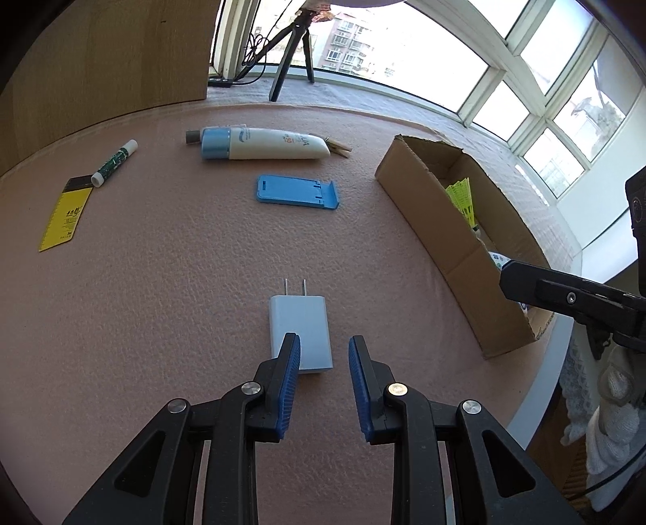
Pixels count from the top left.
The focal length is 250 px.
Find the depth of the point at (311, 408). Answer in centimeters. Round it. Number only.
14

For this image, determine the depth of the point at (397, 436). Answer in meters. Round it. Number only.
0.07

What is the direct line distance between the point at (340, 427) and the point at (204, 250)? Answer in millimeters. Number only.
160

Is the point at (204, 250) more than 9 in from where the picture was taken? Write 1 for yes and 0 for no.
0

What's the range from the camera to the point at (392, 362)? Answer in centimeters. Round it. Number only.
18

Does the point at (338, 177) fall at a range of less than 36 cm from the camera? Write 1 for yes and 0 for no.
1

